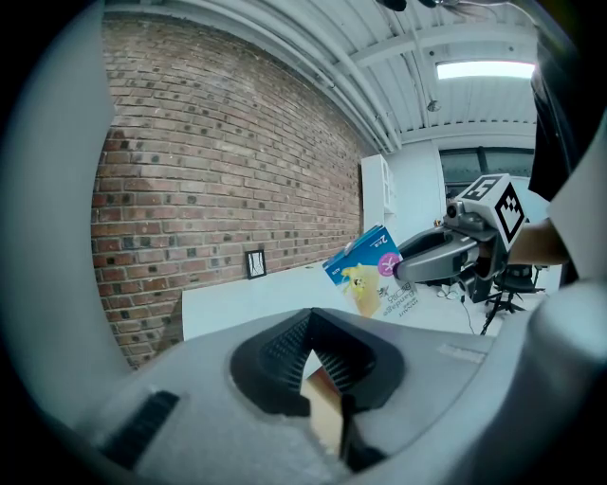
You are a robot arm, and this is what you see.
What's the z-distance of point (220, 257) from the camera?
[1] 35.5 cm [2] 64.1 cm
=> [2] 64.1 cm
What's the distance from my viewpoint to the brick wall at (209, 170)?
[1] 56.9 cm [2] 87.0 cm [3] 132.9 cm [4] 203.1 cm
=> [1] 56.9 cm
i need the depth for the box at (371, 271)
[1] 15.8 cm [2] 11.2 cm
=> [1] 15.8 cm
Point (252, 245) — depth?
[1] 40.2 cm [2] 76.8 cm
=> [2] 76.8 cm
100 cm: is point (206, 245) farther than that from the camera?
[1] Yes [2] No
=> [2] No
